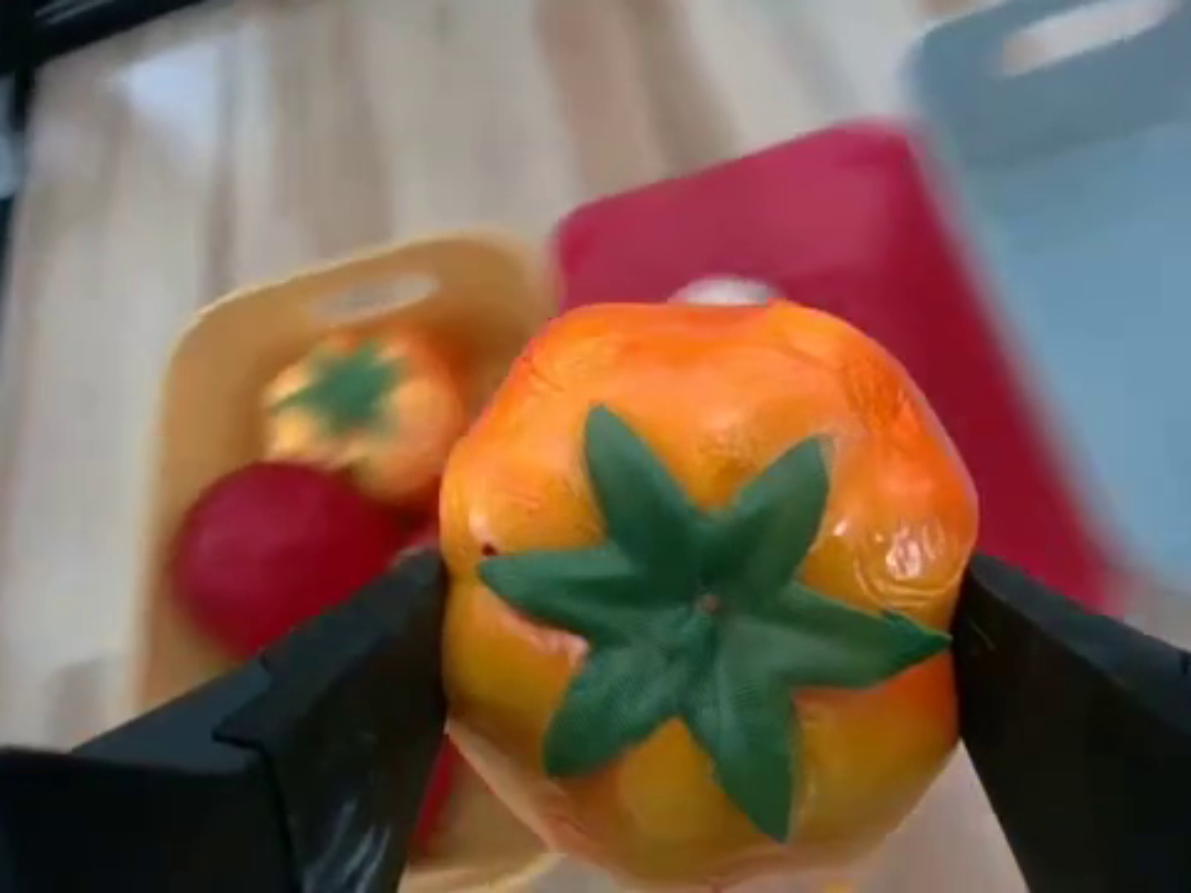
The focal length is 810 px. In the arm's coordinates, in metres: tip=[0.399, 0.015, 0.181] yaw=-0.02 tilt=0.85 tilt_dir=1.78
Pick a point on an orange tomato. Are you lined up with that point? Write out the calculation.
Orange tomato: pixel (700, 584)
Spot straight below the gripper: (696, 589)
Offset right in the image ≈ 0.004 m
Offset up in the image ≈ -0.007 m
Image right, in the arm's axes = (cos(yaw), sin(yaw)) = (cos(-0.02), sin(-0.02)) = (1.000, -0.020)
Image up, in the arm's axes = (-sin(yaw), cos(yaw)) = (0.020, 1.000)
Move = offset right × image right + offset up × image up = 0.004 × (1.000, -0.020) + (-0.007) × (0.020, 1.000) = (0.004, -0.007) m
New position = tip + move = (0.399, 0.015) + (0.004, -0.007) = (0.403, 0.008) m
Distance to move = √(0.004² + (-0.007)²) = 0.008 m
Lined up (within 0.02 m)? 0.008 < 0.02, so yes
